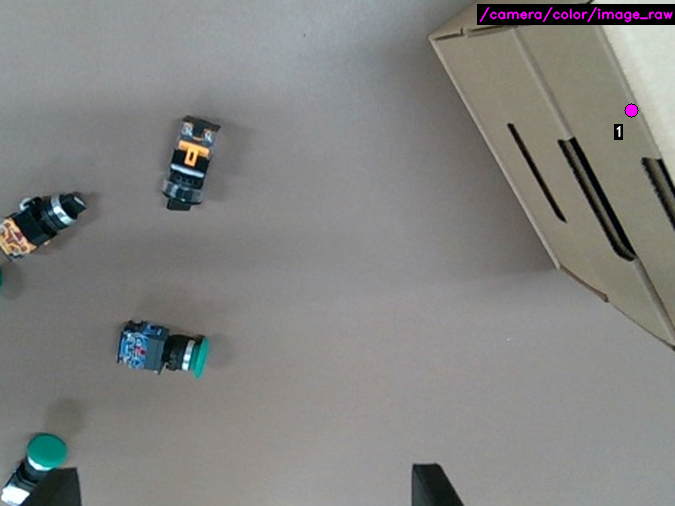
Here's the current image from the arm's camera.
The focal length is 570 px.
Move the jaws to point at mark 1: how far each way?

Right by 159 millimeters, up by 118 millimeters

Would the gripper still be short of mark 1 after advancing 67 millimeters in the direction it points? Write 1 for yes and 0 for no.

1

